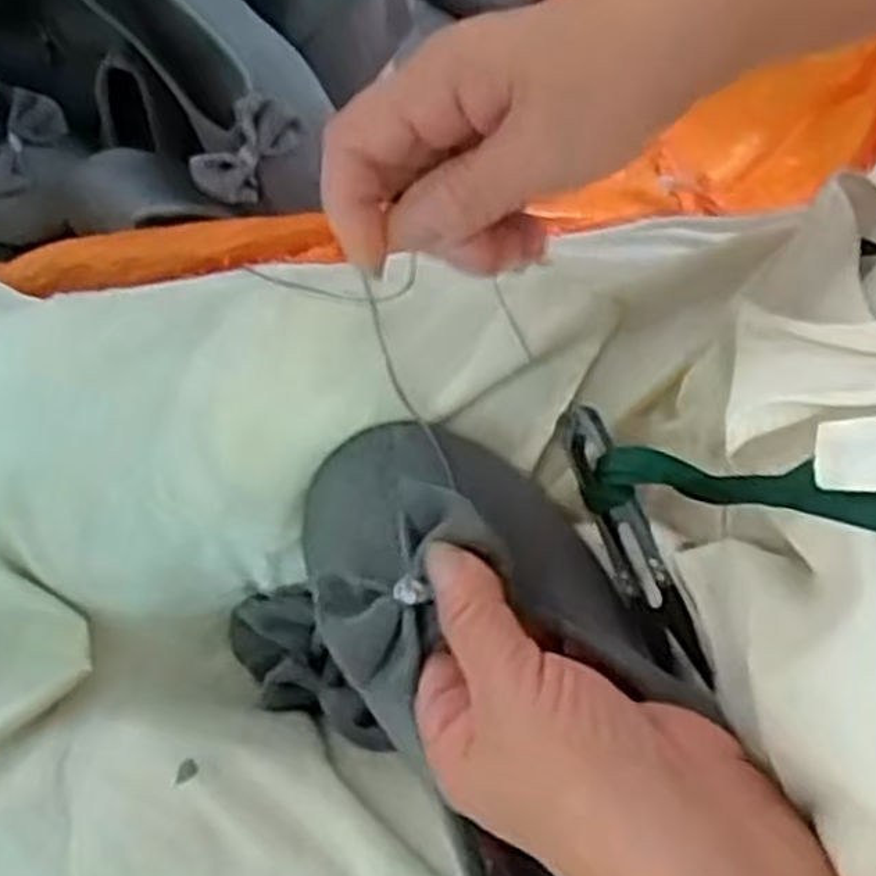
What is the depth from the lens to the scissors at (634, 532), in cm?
37.0
